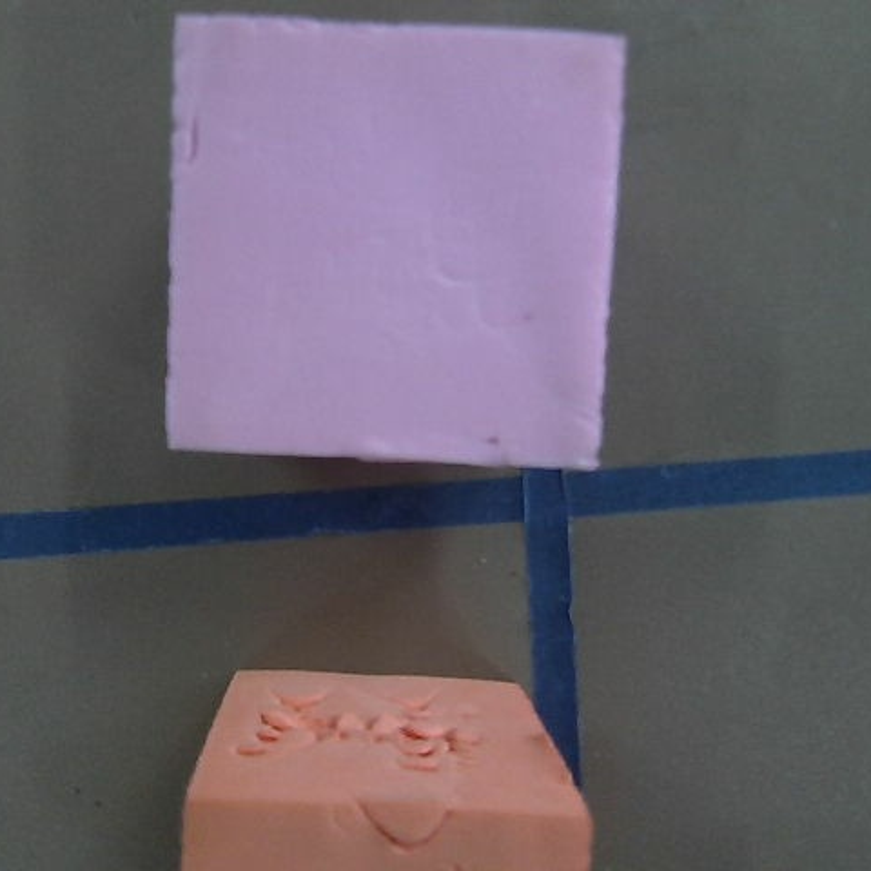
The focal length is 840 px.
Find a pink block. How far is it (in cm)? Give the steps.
Location: (398, 191)
Edge pixels: (171, 231), (611, 252)
Size in the image = √((611 - 171)² + (252 - 231)²) = 441 px
True size ≈ 6.1 cm
Depth = focal length · true size / size in the image = 840 · 6.1 / 441 = 11.6 cm
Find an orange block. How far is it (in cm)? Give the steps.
Location: (338, 772)
Edge pixels: (196, 771), (567, 771)
Size in the image = 567 - 196 = 371 px
True size ≈ 6.0 cm
Depth = focal length · true size / size in the image = 840 · 6.0 / 371 = 13.6 cm
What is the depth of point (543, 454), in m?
0.12
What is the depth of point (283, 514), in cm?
17.8
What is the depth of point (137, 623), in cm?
17.9
